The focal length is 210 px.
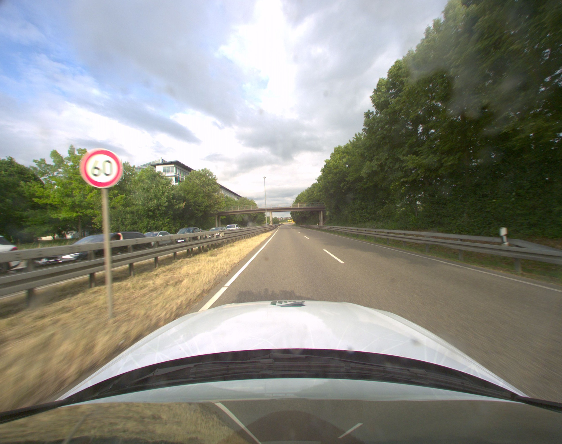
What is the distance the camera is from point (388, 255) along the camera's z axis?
9.19 meters

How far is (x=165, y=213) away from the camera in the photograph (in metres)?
34.4

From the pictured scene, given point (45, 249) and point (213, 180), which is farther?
point (213, 180)

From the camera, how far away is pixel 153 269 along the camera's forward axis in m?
8.05

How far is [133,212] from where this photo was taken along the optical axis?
28.2 metres

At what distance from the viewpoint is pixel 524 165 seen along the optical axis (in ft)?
29.6

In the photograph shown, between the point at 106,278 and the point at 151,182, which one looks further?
the point at 151,182

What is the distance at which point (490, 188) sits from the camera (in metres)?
10.5

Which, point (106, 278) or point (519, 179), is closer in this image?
point (106, 278)

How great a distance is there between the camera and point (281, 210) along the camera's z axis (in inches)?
2268

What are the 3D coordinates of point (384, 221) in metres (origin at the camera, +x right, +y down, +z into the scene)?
(10.91, 0.11, 22.92)

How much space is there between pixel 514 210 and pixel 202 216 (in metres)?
50.0

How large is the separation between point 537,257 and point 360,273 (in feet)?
14.7

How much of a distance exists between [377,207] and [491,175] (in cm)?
1452

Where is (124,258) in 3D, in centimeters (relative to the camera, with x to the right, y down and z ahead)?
(-473, 109, 618)

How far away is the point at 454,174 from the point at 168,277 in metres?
16.2

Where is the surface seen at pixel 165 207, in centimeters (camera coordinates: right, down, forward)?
(-1929, -209, 3400)

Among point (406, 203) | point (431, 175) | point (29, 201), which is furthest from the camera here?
point (29, 201)

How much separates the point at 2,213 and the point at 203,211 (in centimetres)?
2855

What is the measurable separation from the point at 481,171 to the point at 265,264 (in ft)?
40.1

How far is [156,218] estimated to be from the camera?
109 feet

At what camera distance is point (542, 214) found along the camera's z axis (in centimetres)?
862

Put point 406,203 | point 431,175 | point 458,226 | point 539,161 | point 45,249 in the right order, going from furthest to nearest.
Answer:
point 406,203, point 431,175, point 458,226, point 539,161, point 45,249
